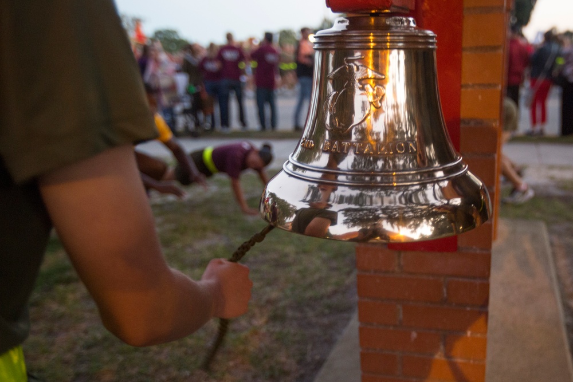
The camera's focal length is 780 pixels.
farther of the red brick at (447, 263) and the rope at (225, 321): The red brick.
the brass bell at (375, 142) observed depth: 1.04 metres.
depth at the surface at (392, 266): 1.69 metres.
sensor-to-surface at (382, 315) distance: 1.74 metres.
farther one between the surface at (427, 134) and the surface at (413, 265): The surface at (413, 265).
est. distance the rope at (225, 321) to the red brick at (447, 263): 0.60 metres.
